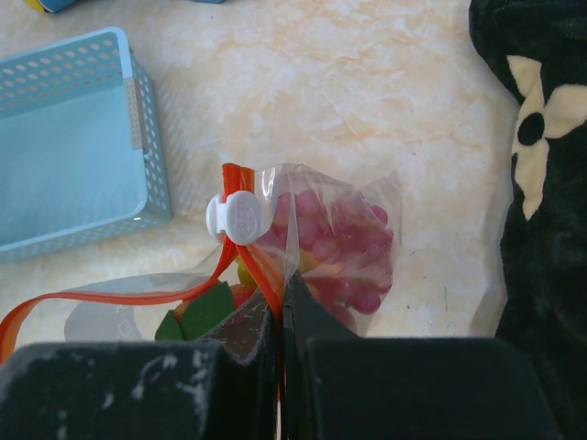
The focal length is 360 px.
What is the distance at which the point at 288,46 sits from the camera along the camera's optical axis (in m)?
0.436

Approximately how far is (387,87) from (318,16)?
4.99 inches

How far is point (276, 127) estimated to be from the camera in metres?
0.420

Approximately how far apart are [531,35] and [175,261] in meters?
0.414

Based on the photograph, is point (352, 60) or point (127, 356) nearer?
point (127, 356)

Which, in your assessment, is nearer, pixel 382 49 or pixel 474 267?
pixel 474 267

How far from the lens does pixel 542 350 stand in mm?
282

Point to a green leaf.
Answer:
(196, 311)

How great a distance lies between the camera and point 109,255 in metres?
0.419

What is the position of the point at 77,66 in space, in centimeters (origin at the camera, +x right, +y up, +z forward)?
(-24.8, 18.0, 40.8)

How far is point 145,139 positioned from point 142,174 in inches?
1.57

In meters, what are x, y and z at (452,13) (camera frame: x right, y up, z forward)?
(0.187, 0.247, 0.418)

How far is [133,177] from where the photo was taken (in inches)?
16.84

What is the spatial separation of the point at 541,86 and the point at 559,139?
0.187ft

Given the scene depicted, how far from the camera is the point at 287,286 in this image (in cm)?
11.6

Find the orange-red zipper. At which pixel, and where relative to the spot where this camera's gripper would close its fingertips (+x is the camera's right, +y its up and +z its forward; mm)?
(260, 266), offset (-7, 7, -36)

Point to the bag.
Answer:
(344, 244)

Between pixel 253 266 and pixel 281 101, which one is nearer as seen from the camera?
pixel 253 266

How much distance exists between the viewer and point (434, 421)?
2.9cm

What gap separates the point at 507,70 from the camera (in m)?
0.349
